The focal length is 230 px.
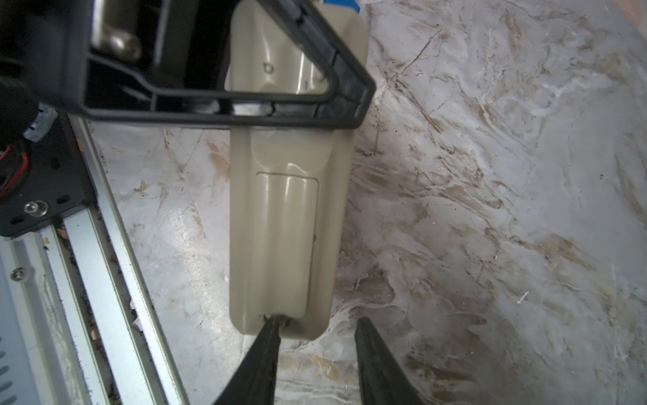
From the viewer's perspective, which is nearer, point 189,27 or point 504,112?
point 189,27

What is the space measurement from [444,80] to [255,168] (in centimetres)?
29.1

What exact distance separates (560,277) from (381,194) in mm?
204

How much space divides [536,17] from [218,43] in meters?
0.451

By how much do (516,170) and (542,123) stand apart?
0.255 feet

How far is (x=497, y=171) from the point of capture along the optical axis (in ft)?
0.845

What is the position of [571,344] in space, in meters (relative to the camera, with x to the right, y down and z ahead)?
(0.248, 0.133, 0.223)

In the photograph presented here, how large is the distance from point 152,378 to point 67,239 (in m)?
0.139

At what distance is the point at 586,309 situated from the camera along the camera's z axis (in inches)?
9.15

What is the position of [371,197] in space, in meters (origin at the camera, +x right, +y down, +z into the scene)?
(0.055, -0.002, 0.236)

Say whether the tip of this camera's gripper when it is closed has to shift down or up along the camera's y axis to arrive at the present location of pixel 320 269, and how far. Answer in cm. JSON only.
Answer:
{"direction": "up", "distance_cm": 2.3}

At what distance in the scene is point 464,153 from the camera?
258mm

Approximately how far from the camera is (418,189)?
243 mm

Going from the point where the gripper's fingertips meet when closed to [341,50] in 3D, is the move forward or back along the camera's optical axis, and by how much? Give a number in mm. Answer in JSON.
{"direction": "back", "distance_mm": 26}

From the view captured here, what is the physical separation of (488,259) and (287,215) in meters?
0.243

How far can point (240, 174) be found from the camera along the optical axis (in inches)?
3.50

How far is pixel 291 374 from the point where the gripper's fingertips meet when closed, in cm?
13.5

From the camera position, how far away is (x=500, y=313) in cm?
22.3

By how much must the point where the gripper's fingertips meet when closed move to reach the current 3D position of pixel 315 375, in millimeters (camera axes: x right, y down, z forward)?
(-2, 91, 101)

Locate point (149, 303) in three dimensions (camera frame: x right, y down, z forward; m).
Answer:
(-0.146, 0.084, 0.197)

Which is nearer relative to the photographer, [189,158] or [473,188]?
[189,158]

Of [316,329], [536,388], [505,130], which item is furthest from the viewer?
[505,130]

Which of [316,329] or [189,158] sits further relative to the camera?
[189,158]

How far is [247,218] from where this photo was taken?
0.090 meters

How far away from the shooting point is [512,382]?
210 millimetres

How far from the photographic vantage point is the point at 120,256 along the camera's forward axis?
20.2cm

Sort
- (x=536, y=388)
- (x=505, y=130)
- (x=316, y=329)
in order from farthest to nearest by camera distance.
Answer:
(x=505, y=130), (x=536, y=388), (x=316, y=329)
